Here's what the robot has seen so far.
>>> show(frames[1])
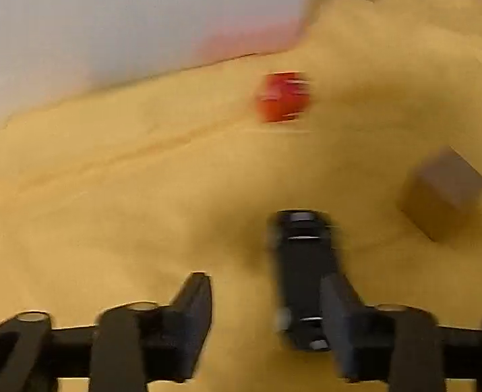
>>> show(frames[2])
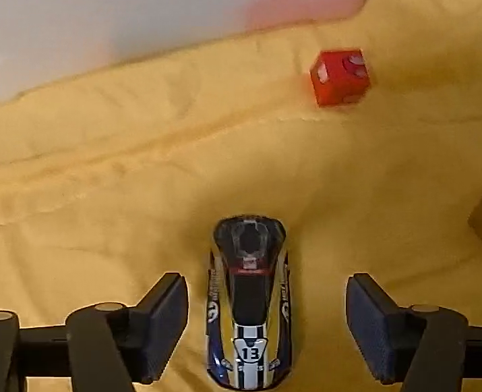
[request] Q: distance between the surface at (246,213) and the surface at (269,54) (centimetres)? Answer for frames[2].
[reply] Roughly 9.6 centimeters.
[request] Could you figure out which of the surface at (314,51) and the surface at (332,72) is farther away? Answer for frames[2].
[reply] The more distant is the surface at (314,51).
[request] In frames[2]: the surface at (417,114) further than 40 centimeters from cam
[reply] no
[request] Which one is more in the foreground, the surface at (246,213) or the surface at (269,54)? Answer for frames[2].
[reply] The surface at (246,213), by the look of it.
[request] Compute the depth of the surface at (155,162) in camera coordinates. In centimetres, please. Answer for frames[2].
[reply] Close to 21.7 centimeters.
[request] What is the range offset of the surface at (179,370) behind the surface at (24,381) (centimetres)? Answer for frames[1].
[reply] Something like 2.6 centimeters.
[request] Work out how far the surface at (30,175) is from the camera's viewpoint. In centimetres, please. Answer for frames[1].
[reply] Close to 24.2 centimeters.
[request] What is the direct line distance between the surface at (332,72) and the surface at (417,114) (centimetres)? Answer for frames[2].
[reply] It comes to 4.9 centimeters.
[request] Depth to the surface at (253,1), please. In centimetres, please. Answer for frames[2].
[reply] About 24.4 centimeters.
